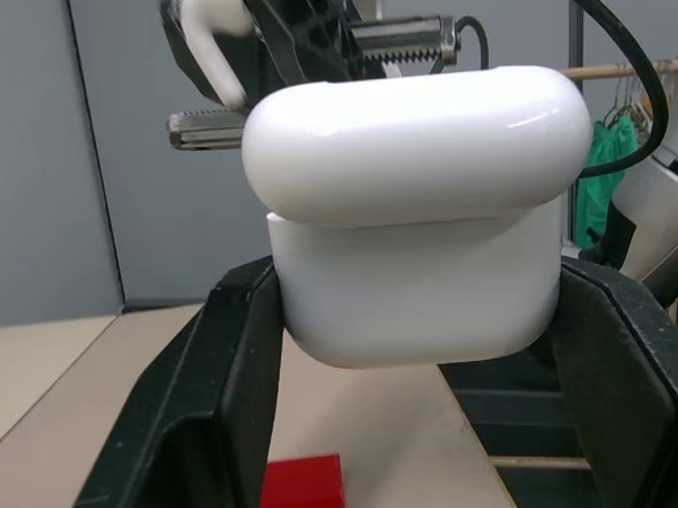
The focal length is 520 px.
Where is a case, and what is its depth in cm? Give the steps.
Location: (418, 222)
Edges: (270, 233), (562, 207)
Apparent size = √((562 - 270)² + (233 - 207)²) = 293 px
Physical size ≈ 4.8 cm
Depth = focal length × physical size / apparent size = 520 × 4.8 / 293 = 8.5 cm
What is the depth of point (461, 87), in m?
0.072
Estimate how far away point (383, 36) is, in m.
0.176
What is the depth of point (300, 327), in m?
0.092
